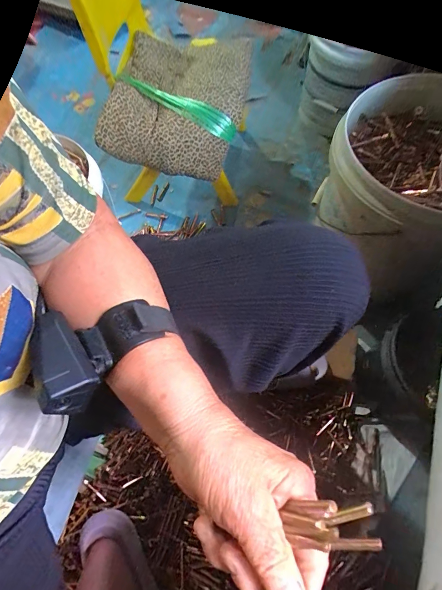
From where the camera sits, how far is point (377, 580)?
561 mm

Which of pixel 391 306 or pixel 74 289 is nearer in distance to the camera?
pixel 74 289

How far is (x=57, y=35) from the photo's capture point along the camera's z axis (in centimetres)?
106.8

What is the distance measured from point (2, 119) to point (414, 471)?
797 mm

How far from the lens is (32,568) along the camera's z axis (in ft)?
0.945

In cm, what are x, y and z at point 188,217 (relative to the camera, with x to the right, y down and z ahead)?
(-8.7, -20.7, 84.6)

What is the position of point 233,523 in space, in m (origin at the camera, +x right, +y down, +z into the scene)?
(0.006, 0.113, 0.156)

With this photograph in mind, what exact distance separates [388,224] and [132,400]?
0.456 metres

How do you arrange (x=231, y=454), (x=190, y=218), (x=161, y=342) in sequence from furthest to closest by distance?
(x=190, y=218), (x=161, y=342), (x=231, y=454)

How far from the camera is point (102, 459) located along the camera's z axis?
59.2 centimetres

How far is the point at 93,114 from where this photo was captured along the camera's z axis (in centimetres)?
110.5

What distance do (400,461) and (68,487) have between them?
0.599 metres

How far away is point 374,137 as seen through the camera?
54.7cm

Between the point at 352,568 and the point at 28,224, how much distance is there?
0.721 meters

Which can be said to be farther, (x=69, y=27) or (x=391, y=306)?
(x=69, y=27)

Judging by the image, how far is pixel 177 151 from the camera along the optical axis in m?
0.640

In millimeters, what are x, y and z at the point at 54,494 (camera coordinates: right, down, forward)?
(-186, 224, 353)

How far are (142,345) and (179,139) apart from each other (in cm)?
53.8

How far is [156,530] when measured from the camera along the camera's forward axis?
1.785ft

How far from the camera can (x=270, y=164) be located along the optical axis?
871 mm

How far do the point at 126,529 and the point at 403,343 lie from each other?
1.846 feet

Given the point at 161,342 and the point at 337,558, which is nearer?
the point at 161,342

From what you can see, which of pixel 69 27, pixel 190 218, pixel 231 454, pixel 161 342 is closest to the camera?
pixel 231 454
